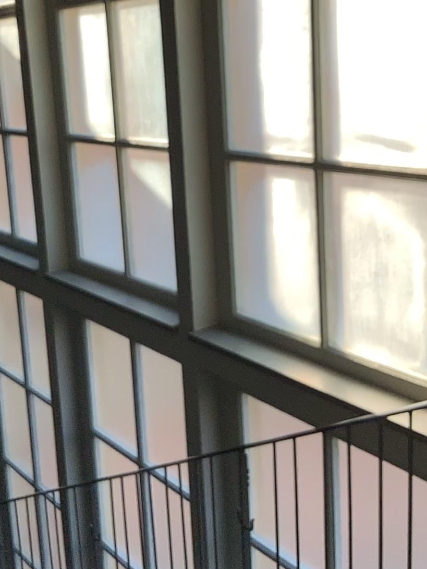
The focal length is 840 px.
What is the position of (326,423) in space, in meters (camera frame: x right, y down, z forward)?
(0.47, 0.58, 3.67)

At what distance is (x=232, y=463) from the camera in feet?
15.0

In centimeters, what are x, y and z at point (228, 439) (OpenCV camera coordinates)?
(7, 81, 453)

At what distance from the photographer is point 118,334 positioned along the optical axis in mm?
4875

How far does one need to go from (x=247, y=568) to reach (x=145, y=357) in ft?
4.02

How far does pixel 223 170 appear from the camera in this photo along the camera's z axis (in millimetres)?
4133

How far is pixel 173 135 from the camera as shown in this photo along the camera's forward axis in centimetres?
408

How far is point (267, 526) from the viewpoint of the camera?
4.45 meters

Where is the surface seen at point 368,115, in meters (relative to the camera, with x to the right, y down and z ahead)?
(0.62, -0.67, 3.34)

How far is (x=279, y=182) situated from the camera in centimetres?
391

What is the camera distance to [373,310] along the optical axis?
3541mm

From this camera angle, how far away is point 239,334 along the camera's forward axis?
4.24 metres

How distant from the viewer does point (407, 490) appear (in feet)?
11.9
